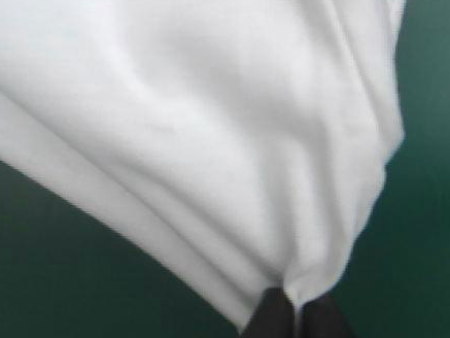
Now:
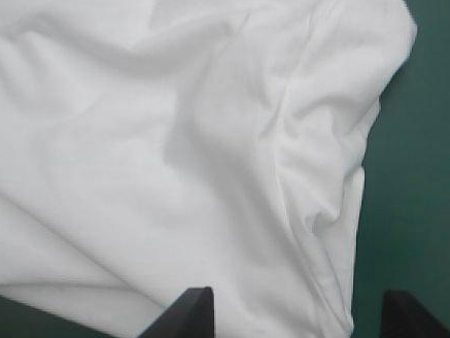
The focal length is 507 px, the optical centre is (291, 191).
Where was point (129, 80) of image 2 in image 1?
out of view
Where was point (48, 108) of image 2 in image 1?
out of view
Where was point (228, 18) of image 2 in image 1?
out of view
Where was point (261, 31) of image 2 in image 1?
out of view
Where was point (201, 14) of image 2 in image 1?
out of view
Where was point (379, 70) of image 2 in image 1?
out of view
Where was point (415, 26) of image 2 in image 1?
out of view
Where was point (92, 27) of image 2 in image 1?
out of view
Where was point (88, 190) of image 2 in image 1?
out of view
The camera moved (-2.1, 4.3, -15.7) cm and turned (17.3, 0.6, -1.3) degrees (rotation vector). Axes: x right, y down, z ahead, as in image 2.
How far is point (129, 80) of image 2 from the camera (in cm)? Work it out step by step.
In image 1: out of view, so can't triangulate
Depth: about 29.6 cm
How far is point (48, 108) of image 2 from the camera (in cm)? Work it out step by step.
In image 1: out of view, so can't triangulate
Depth: about 29.7 cm
